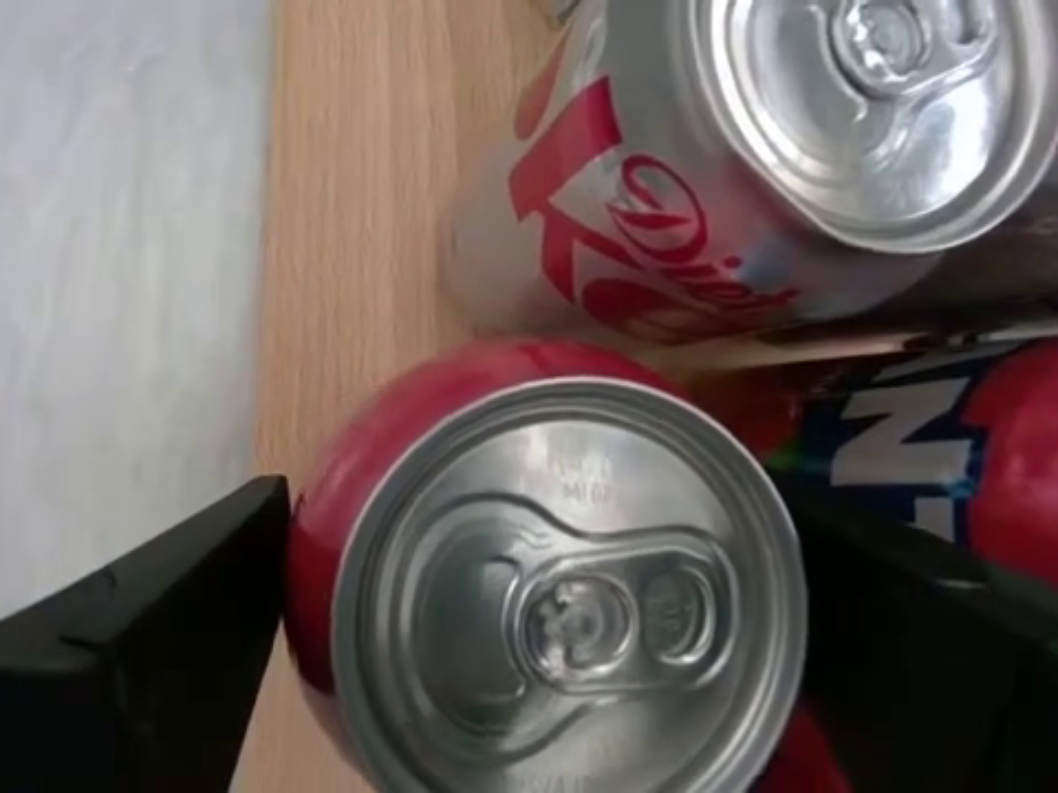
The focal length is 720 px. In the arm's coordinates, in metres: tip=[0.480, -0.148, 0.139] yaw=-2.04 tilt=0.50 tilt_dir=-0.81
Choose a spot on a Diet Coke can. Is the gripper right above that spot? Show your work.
Diet Coke can: pixel (781, 153)
Spot straight below the gripper: (519, 519)
Gap right in the picture ≈ 0.028 m
Gap up in the picture ≈ 0.049 m
Picture right, in the arm's axes = (cos(yaw), sin(yaw)) = (cos(-2.04), sin(-2.04)) = (-0.452, -0.892)
Picture up, in the arm's axes = (-sin(yaw), cos(yaw)) = (0.892, -0.452)
Move = gap right · picture right + gap up · picture up = 0.028 · (-0.452, -0.892) + 0.049 · (0.892, -0.452) = (0.031, -0.047) m
New position = tip + move = (0.480, -0.148) + (0.031, -0.047) = (0.511, -0.195) m
Length of the move = √(0.031² + (-0.047)²) = 0.056 m
Lined up (within 0.02 m)? 0.056 ≥ 0.02, so no
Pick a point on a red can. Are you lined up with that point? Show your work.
Red can: pixel (549, 595)
Spot straight below the gripper: (519, 519)
Gap right in the picture ≈ -0.004 m
Gap up in the picture ≈ -0.007 m
Picture right, in the arm's axes = (cos(yaw), sin(yaw)) = (cos(-2.04), sin(-2.04)) = (-0.452, -0.892)
Picture up, in the arm's axes = (-sin(yaw), cos(yaw)) = (0.892, -0.452)
Move = gap right · picture right + gap up · picture up = -0.004 · (-0.452, -0.892) + (-0.007) · (0.892, -0.452) = (-0.004, 0.007) m
New position = tip + move = (0.480, -0.148) + (-0.004, 0.007) = (0.476, -0.141) m
Length of the move = √((-0.004)² + 0.007²) = 0.008 m
Lined up (within 0.02 m)? 0.008 < 0.02, so yes
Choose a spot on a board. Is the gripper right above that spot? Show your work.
Board: pixel (351, 243)
Spot straight below the gripper: (519, 519)
Gap right in the picture ≈ -0.023 m
Gap up in the picture ≈ 0.071 m
Picture right, in the arm's axes = (cos(yaw), sin(yaw)) = (cos(-2.04), sin(-2.04)) = (-0.452, -0.892)
Picture up, in the arm's axes = (-sin(yaw), cos(yaw)) = (0.892, -0.452)
Move = gap right · picture right + gap up · picture up = -0.023 · (-0.452, -0.892) + 0.071 · (0.892, -0.452) = (0.074, -0.012) m
New position = tip + move = (0.480, -0.148) + (0.074, -0.012) = (0.554, -0.160) m
Length of the move = √(0.074² + (-0.012)²) = 0.075 m
Lined up (within 0.02 m)? 0.075 ≥ 0.02, so no
